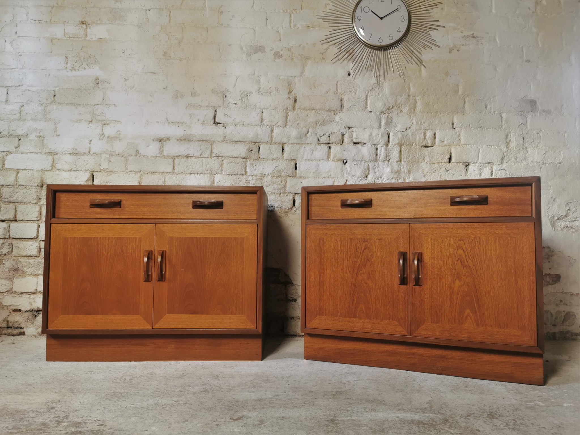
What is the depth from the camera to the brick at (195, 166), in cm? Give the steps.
Edge pixels: (174, 164), (221, 166)
Physical span parallel to the image plane ≈ 23.3 cm
Span in pixels = sqrt((221 - 174)^2 + (166 - 164)^2) = 47 px
Focal length ≈ 450 px
Depth = focal length * physical span / span in pixels = 450 * 23.3 / 47 = 223.1 cm
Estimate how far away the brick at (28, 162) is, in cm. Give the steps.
Edge pixels: (5, 161), (52, 162)
Physical span parallel to the image plane ≈ 23.2 cm
Span in pixels = sqrt((52 - 5)^2 + (162 - 161)^2) = 47 px
Depth = focal length * physical span / span in pixels = 450 * 23.2 / 47 = 222.1 cm
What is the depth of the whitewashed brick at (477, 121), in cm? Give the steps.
Edge pixels: (452, 121), (501, 120)
Physical span parallel to the image plane ≈ 25.1 cm
Span in pixels = sqrt((501 - 452)^2 + (121 - 120)^2) = 49 px
Depth = focal length * physical span / span in pixels = 450 * 25.1 / 49 = 230.5 cm
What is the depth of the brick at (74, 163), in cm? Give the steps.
Edge pixels: (53, 161), (100, 163)
Physical span parallel to the image plane ≈ 23.7 cm
Span in pixels = sqrt((100 - 53)^2 + (163 - 161)^2) = 47 px
Depth = focal length * physical span / span in pixels = 450 * 23.7 / 47 = 226.9 cm
